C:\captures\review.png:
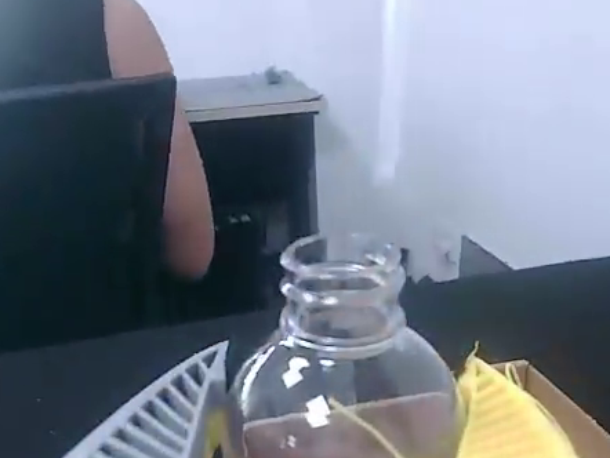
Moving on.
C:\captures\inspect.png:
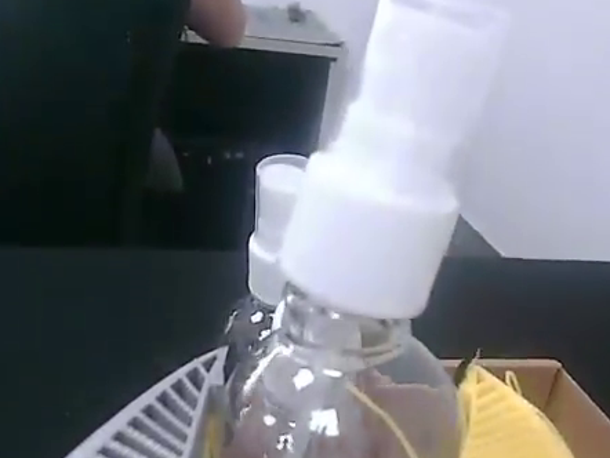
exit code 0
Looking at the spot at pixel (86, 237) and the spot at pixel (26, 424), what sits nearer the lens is the spot at pixel (26, 424).
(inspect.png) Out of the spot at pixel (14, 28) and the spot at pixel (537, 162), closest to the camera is the spot at pixel (14, 28).
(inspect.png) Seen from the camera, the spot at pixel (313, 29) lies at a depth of 148.1 cm.
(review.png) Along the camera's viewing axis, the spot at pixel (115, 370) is 42.8 cm out.
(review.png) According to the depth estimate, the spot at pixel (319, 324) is 10.7 cm from the camera.
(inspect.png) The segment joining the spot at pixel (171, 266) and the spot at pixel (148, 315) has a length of 6.5 cm.
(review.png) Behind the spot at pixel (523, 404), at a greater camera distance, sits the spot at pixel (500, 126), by 116.7 cm.
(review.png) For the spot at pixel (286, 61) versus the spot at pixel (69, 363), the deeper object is the spot at pixel (286, 61).
